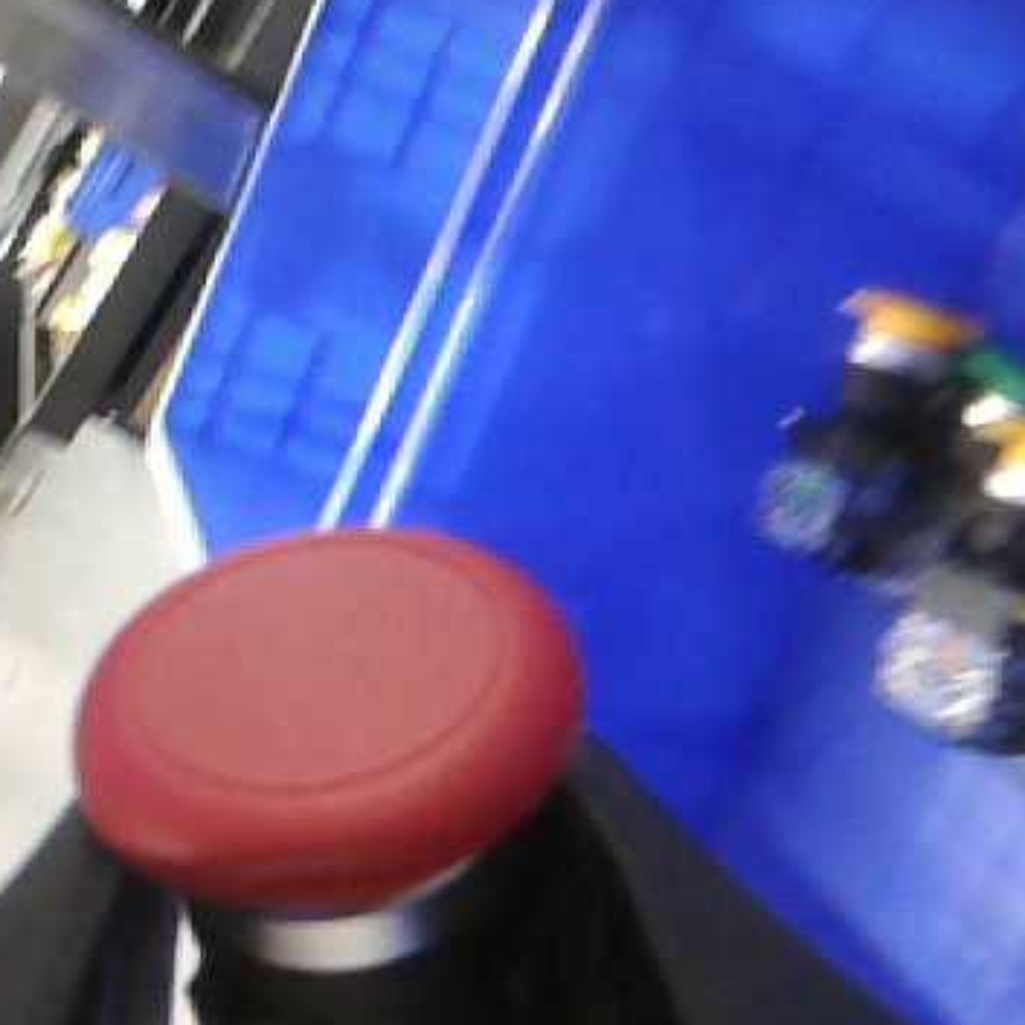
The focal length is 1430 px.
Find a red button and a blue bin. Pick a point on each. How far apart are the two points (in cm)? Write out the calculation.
Red button: at (338, 709), depth ≈ 9.2 cm
Blue bin: at (919, 45), depth ≈ 43.8 cm
Difference in the image plane ≈ 22.9 cm
Depth difference = 43.8 - 9.2 = 34.6 cm
Distance = √(difference in the image plane² + depth difference²) = √(22.9² + 34.6²) = 41.5 cm
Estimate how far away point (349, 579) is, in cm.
10.4
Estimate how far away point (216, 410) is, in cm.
92.6
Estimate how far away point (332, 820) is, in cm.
8.5
